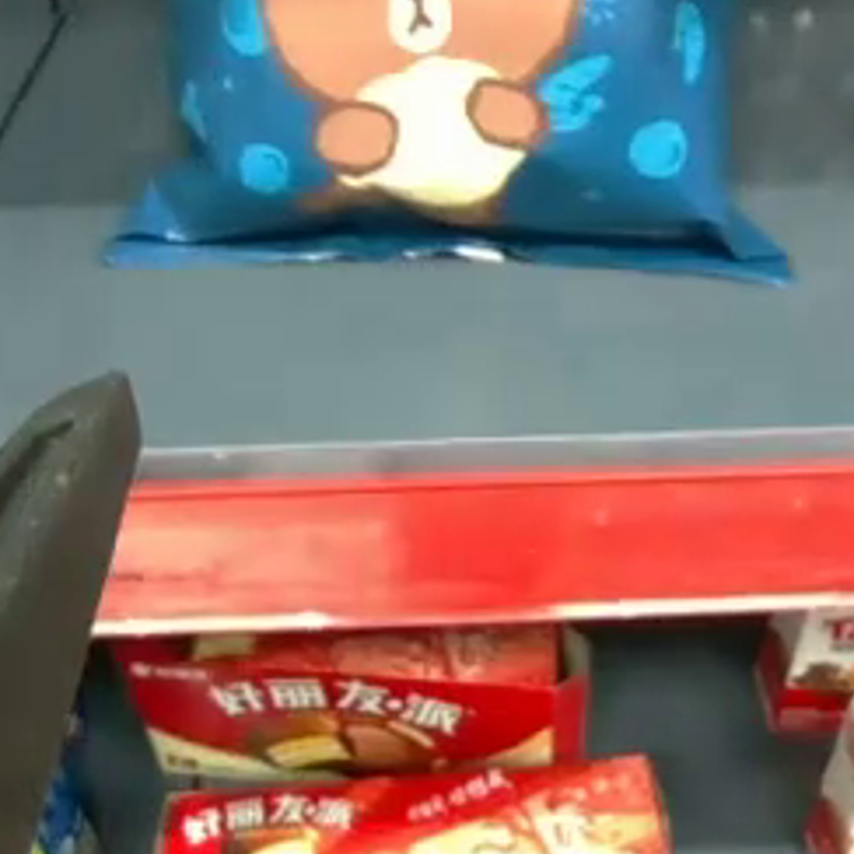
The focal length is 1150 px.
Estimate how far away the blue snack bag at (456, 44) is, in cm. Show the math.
Physical span ≈ 15.9 cm
Edges: (175, 37), (724, 51)
Apparent span = √((724 - 175)² + (51 - 37)²) = 549 px
Distance = focal length × physical span / apparent span = 1150 × 15.9 / 549 = 33.3 cm
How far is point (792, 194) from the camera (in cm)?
38.8
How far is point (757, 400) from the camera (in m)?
0.309
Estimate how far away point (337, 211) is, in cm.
34.2
